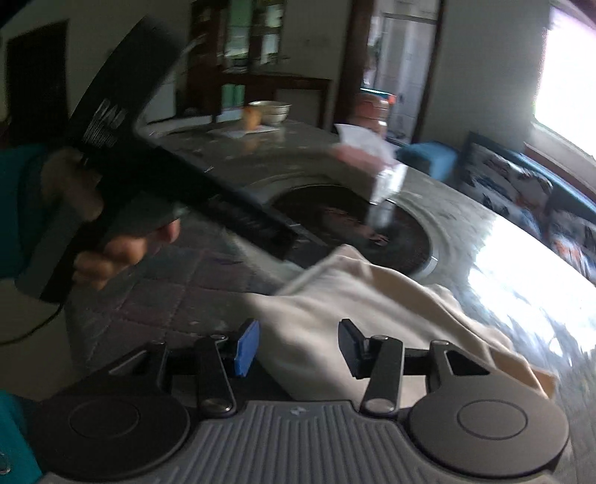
**Question:** From the camera's point of view, is the spot at pixel 206,38 more than 7 metres away?
**Answer:** no

**Question:** The spot at pixel 469,127 or the spot at pixel 230,91, which one's closer?
**Answer:** the spot at pixel 469,127

**Question:** Figure out whether the spot at pixel 519,155 or the spot at pixel 416,128 is nearer the camera.
**Answer:** the spot at pixel 519,155

**Question:** Am I right that the spot at pixel 376,39 is closer to the camera than the spot at pixel 212,103, or not?
**Answer:** yes

**Question:** I'd like to know the distance between the spot at pixel 230,91 and the spot at pixel 519,155. Answer in metres.
**Answer:** 3.91 metres

